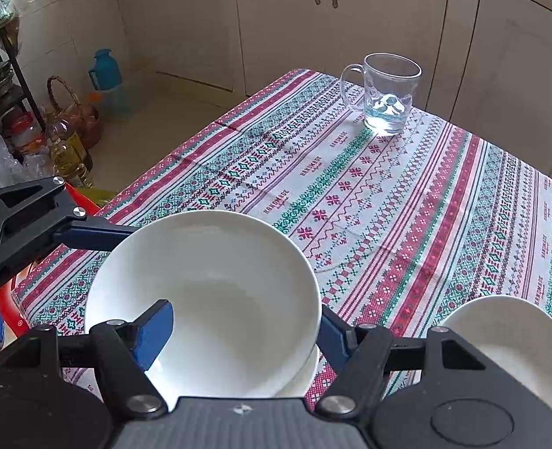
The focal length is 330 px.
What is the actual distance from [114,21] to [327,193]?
1.715 meters

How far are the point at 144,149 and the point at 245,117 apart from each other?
1022 millimetres

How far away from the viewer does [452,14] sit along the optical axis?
26.13 inches

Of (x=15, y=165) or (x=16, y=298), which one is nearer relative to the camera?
(x=16, y=298)

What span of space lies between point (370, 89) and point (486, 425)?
16.83 inches

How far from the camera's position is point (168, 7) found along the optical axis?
121.4 centimetres

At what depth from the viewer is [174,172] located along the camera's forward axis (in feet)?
1.314

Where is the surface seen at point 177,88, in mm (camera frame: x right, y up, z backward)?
(-500, 717, -1574)

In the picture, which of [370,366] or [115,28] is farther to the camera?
[115,28]

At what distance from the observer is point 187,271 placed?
0.519 ft

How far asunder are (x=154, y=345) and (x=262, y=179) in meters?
0.297

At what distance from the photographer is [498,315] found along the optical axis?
22.9 cm

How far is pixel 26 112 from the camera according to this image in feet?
3.549

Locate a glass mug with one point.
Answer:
(386, 101)

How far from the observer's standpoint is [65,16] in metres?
1.132

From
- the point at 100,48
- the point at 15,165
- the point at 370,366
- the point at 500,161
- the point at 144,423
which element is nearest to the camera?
the point at 144,423

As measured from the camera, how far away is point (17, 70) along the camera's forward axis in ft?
2.914

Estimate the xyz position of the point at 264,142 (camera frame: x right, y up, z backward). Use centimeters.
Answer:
(-1.4, 11.0, -43.3)
